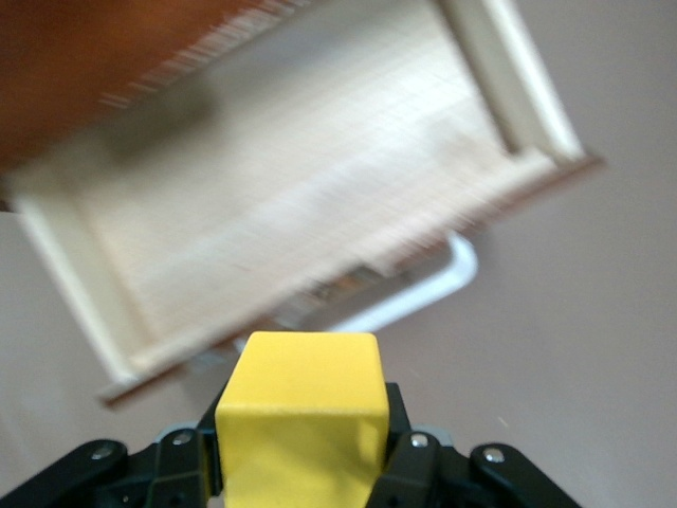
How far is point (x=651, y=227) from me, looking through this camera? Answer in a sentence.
It's about 406mm away.
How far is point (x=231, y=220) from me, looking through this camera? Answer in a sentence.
It's about 298mm away.
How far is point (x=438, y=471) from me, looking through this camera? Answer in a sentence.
It's about 106mm away.
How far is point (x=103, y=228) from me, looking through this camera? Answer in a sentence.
It's about 303mm away.
